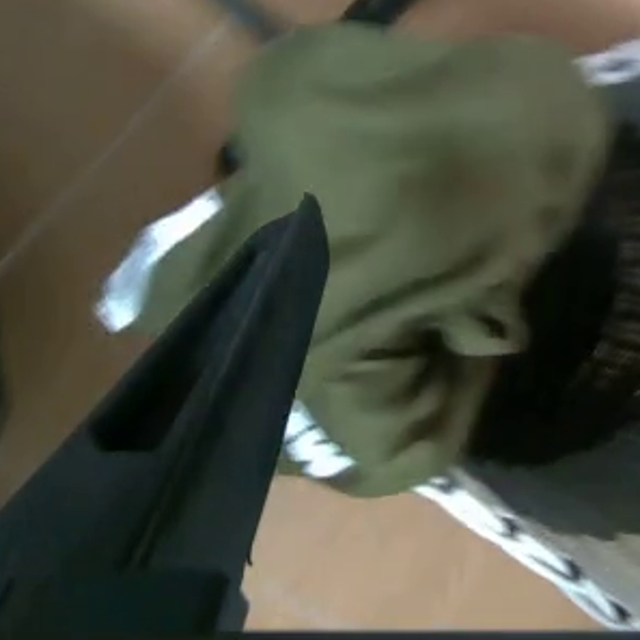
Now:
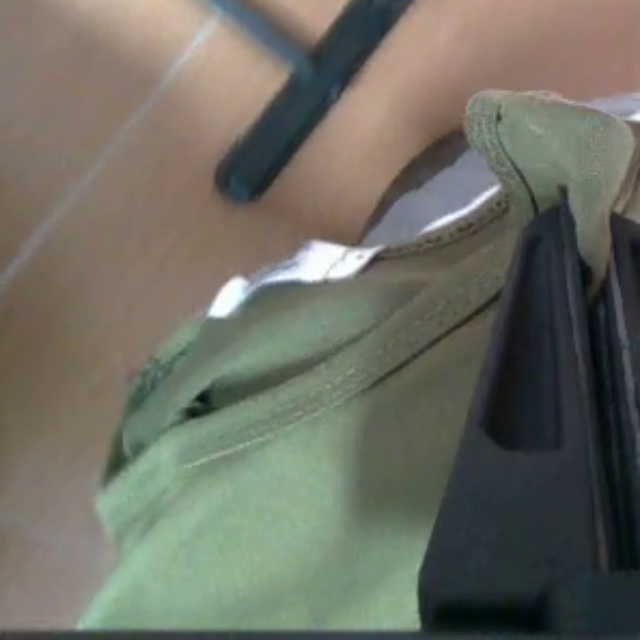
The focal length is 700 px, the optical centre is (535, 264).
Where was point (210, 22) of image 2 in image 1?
[220, 26]
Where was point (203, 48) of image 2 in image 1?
[214, 47]
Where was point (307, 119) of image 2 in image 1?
hidden
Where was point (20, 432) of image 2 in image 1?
[31, 383]
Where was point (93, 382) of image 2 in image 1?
[100, 340]
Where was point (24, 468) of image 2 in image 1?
[32, 418]
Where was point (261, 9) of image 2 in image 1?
[266, 15]
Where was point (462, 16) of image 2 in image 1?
[441, 28]
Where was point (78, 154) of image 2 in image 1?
[99, 132]
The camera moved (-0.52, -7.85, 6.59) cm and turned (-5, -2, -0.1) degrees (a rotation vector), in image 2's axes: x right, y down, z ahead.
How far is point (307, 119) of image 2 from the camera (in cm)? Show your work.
Match in image 1: hidden, so can't triangulate
Depth ≈ 54.9 cm
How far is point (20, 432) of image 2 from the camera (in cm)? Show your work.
Match in image 1: (31, 383)
Lens distortion: too large to triangulate
Depth ≈ 51.0 cm
